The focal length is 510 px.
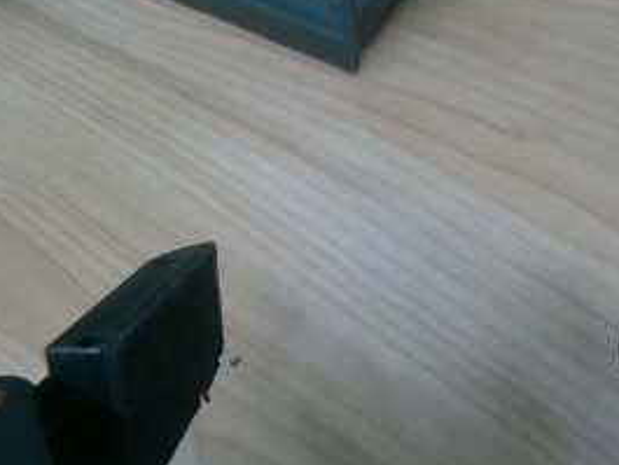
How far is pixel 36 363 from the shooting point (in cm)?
14.2

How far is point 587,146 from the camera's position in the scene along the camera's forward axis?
0.155 metres

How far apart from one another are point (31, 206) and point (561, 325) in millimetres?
165

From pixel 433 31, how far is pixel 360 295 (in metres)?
0.118

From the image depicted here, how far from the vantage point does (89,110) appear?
0.197m

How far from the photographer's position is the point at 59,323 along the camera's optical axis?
14.8 centimetres

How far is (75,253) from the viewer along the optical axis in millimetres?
160

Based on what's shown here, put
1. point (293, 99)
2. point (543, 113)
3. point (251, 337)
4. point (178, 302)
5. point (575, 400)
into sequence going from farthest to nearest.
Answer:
point (293, 99), point (543, 113), point (251, 337), point (575, 400), point (178, 302)

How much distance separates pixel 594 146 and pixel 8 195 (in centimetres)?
19.2

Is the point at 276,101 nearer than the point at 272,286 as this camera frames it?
No

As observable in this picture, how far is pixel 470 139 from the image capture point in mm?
164

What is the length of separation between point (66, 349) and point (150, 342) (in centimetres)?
1.1

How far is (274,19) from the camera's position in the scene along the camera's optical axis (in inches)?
7.70

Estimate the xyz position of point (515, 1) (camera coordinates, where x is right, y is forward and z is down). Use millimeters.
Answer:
(84, 202, -95)

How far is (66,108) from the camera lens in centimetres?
19.9

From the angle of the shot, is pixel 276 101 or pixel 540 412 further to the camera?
pixel 276 101

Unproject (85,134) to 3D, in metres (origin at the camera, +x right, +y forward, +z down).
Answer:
(-0.078, 0.190, -0.034)

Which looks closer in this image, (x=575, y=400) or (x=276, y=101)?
(x=575, y=400)

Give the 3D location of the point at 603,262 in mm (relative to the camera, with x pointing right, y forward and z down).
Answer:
(81, 131, 8)

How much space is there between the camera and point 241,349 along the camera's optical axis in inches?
5.30

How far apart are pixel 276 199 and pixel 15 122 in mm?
108

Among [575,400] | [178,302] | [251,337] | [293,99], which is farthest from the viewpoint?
[293,99]
